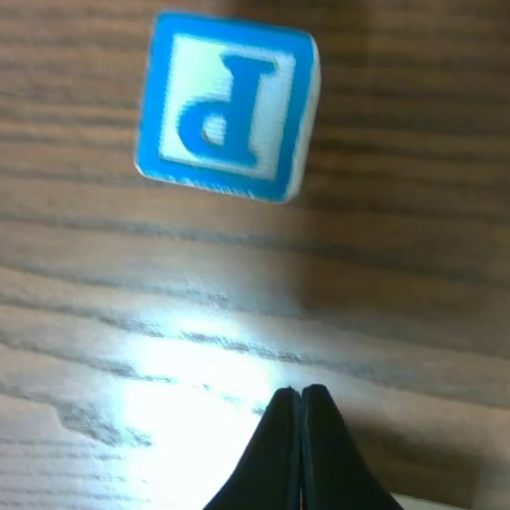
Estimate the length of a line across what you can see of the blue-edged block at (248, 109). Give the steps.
True span ≈ 3.1 cm
Opposite edges: (145, 93), (312, 120)
Span in the image = √((312 - 145)² + (120 - 93)²) = 169 px
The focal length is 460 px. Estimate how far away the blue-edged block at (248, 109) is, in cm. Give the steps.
Distance from the camera = focal length · true span / span in the image = 460 · 3.1 / 169 = 8.4 cm
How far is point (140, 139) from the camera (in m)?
0.085
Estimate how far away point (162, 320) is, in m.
0.123
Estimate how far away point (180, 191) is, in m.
0.117
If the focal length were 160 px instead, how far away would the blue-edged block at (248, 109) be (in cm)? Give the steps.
Distance from the camera = focal length · true span / span in the image = 160 · 3.1 / 169 = 2.9 cm
